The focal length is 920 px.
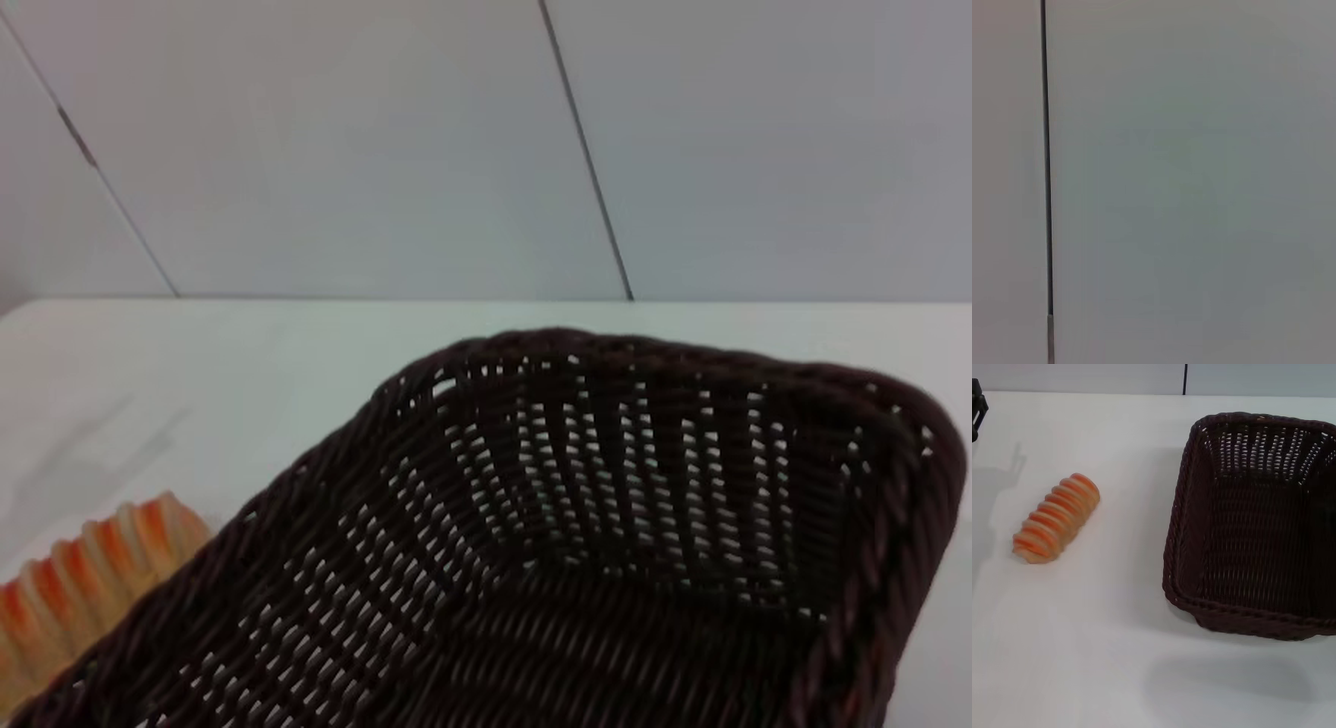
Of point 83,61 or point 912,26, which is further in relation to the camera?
point 83,61

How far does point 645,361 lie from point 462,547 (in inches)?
4.46

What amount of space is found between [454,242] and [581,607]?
24.8 centimetres

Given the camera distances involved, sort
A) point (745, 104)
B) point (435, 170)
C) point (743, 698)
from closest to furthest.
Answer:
point (743, 698) → point (745, 104) → point (435, 170)

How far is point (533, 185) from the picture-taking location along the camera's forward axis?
18.52 inches

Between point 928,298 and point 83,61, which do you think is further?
point 83,61

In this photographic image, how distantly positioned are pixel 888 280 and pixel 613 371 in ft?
0.581

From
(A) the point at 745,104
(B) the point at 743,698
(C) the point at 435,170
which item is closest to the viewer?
(B) the point at 743,698

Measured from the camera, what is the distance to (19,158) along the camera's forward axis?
27.27 inches

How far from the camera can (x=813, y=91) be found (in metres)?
0.369

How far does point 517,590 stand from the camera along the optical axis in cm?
35.5

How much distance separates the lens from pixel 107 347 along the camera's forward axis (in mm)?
687

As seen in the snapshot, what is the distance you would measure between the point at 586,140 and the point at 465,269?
12.2cm

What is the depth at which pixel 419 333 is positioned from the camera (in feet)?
1.761

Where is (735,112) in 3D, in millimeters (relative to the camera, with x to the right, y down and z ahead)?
(101, -108, 391)

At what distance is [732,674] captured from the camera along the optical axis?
0.298 meters

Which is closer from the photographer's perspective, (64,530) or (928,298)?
(928,298)

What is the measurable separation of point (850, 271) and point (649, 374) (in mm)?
169

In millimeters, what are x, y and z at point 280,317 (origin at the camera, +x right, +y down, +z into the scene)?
(-146, -33, 621)

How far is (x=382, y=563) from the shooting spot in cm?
33.8

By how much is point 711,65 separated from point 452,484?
20.3 centimetres

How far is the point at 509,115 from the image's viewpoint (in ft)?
1.471

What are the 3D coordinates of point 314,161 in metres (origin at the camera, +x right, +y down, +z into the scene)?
(-0.105, -0.118, 0.532)
